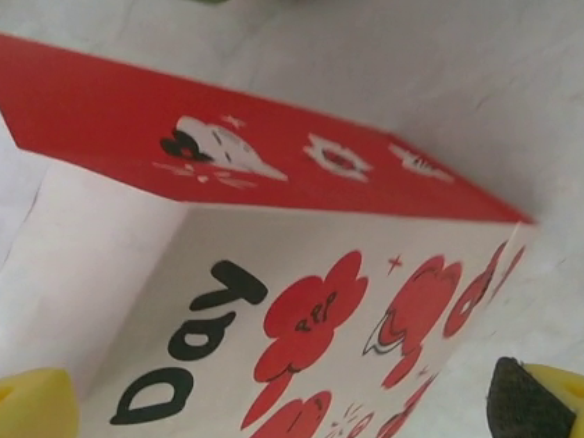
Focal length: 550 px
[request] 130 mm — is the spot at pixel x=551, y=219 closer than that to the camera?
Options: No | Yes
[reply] No
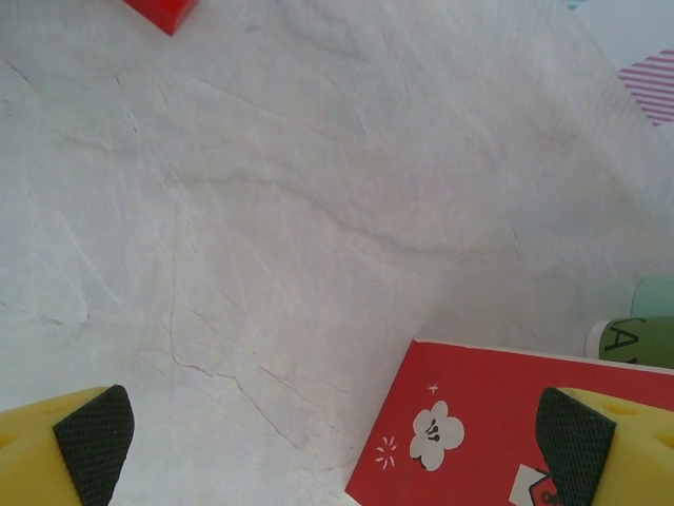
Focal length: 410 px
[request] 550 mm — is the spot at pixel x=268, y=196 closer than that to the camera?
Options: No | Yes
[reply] Yes
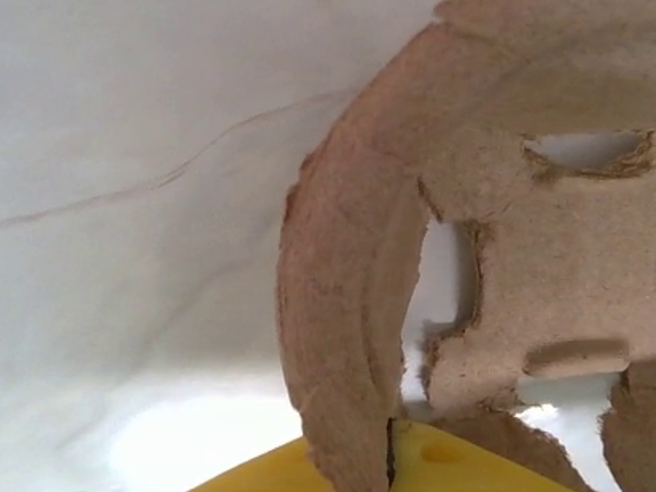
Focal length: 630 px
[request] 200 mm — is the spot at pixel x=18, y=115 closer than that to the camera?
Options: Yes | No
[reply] Yes
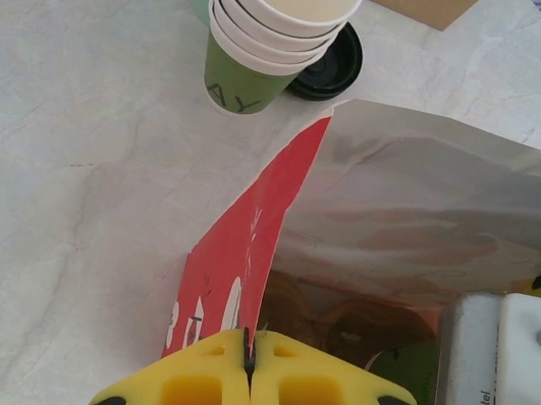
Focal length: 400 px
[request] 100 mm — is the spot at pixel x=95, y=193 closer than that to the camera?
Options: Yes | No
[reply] No
